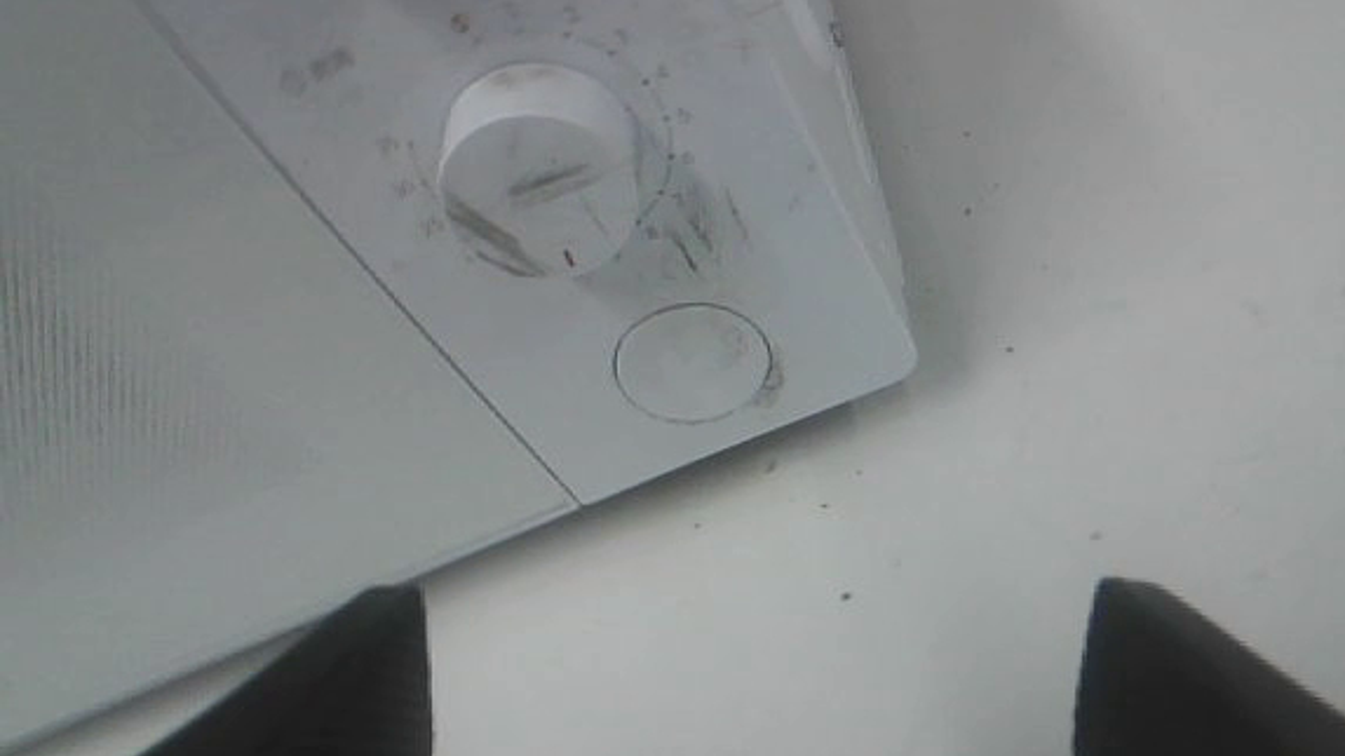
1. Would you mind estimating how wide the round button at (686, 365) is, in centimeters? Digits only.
3.5
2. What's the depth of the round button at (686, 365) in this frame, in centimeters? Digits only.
26.6
